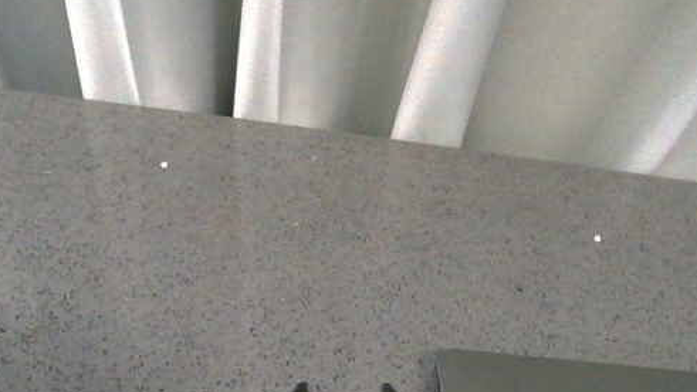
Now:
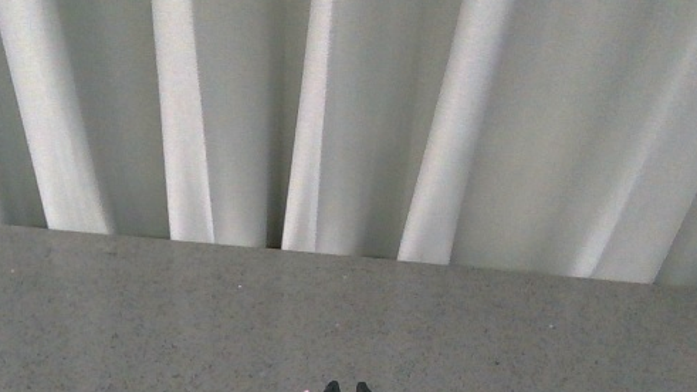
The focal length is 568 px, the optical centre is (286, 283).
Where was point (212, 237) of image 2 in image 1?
[137, 97]
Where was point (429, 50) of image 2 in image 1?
out of view
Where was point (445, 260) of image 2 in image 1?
[455, 141]
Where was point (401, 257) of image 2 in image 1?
[395, 135]
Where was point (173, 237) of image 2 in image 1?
[84, 95]
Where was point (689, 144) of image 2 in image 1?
out of view
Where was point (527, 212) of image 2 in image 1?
[578, 76]
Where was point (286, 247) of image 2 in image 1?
[237, 114]
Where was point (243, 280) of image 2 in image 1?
[170, 156]
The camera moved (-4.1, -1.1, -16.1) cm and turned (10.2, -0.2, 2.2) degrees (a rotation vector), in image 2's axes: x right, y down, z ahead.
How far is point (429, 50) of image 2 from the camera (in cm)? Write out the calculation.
In image 1: out of view, so can't triangulate
Estimated depth ≈ 54.9 cm
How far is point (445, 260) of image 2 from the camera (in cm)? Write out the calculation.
In image 1: (455, 141)
Lens distortion: small
Without the rotation = (455, 141) rotated by (-10.2, 0.2, -2.2) degrees = (449, 239)
Shift in y = 239 − 260 = -21 px
Pixels from centre = 239 − 283 = -44 px
Depth = (focal length × move down − pixels from centre × move ahead) / shift = (568 × (-1.1) − (-44) × (-16.1)) / (-21) = (-624.8 − 708.4) / (-21) = -1333.2 / (-21) = 63.5 cm
